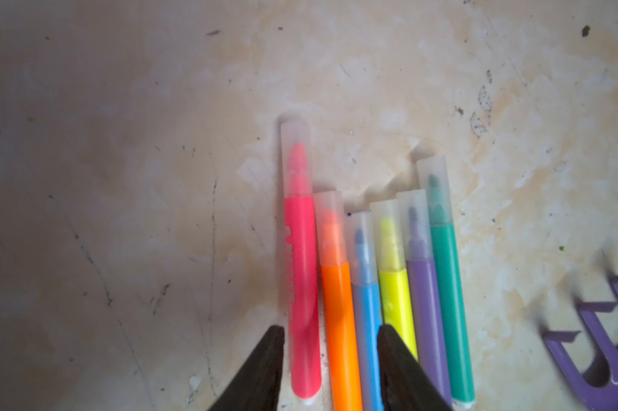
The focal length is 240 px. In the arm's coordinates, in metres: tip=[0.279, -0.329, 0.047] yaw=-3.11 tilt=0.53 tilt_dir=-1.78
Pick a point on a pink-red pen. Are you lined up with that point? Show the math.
Pink-red pen: pixel (302, 288)
Where the gripper would land: (321, 313)
Gap right in the image: about -0.011 m
Gap up in the image: about 0.013 m
Image right, in the arm's axes = (cos(yaw), sin(yaw)) = (cos(-3.11), sin(-3.11)) = (-1.000, -0.032)
Image up, in the arm's axes = (-sin(yaw), cos(yaw)) = (0.032, -1.000)
Move = gap right * image right + gap up * image up = -0.011 * (-1.000, -0.032) + 0.013 * (0.032, -1.000) = (0.011, -0.013) m
New position = tip + move = (0.279, -0.329) + (0.011, -0.013) = (0.290, -0.342) m
Distance to move = sqrt(0.011^2 + (-0.013)^2) = 0.017 m
Lined up (within 0.02 m)? 0.017 < 0.02, so yes
